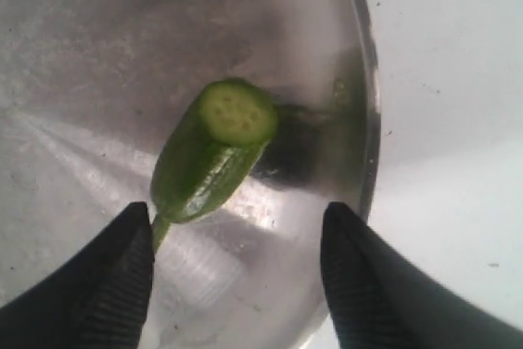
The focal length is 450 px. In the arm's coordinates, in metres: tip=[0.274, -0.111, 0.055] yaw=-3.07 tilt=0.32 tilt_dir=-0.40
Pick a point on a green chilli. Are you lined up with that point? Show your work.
Green chilli: pixel (215, 148)
Spot straight below the gripper: (264, 191)
Error right in the picture ≈ -0.012 m
Error up in the picture ≈ 0.018 m
Picture right, in the arm's axes = (cos(yaw), sin(yaw)) = (cos(-3.07), sin(-3.07)) = (-0.997, -0.072)
Picture up, in the arm's axes = (-sin(yaw), cos(yaw)) = (0.072, -0.997)
Move = error right × picture right + error up × picture up = -0.012 × (-0.997, -0.072) + 0.018 × (0.072, -0.997) = (0.013, -0.017) m
New position = tip + move = (0.274, -0.111) + (0.013, -0.017) = (0.287, -0.128) m
Length of the move = √(0.013² + (-0.017)²) = 0.021 m
Lined up (within 0.02 m)? 0.021 ≥ 0.02, so no
